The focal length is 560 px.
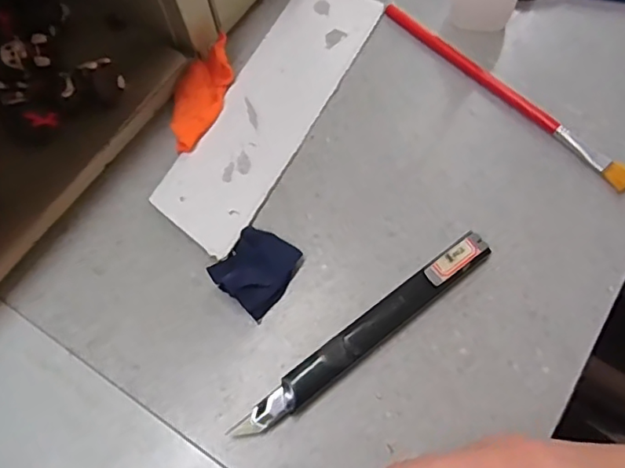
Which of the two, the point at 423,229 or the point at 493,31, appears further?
the point at 493,31

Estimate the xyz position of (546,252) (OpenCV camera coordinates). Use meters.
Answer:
(0.116, 0.009, 0.279)

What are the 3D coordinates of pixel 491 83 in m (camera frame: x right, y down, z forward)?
(0.100, -0.084, 0.315)

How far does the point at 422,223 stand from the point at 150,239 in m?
0.14

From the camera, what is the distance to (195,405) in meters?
0.26

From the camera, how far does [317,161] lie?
0.30m

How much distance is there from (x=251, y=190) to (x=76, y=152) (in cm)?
10.0

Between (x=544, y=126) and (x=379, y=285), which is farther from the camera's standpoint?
(x=544, y=126)

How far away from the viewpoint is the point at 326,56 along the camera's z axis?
331mm

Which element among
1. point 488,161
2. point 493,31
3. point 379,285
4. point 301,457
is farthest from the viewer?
point 493,31

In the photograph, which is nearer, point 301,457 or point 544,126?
point 301,457

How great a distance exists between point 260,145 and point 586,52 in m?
0.20

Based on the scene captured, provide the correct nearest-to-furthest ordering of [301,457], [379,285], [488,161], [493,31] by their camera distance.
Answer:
[301,457] < [379,285] < [488,161] < [493,31]

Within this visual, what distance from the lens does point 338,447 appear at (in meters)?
0.25

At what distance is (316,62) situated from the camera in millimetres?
330

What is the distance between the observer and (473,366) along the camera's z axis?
0.26m

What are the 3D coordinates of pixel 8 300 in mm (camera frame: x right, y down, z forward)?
(-152, 33, 281)

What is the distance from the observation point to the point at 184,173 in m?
0.30

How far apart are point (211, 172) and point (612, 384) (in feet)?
2.25

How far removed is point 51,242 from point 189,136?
0.09 meters

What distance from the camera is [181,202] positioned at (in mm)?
294

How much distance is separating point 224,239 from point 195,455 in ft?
0.34

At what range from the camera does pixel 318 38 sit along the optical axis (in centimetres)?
33.6
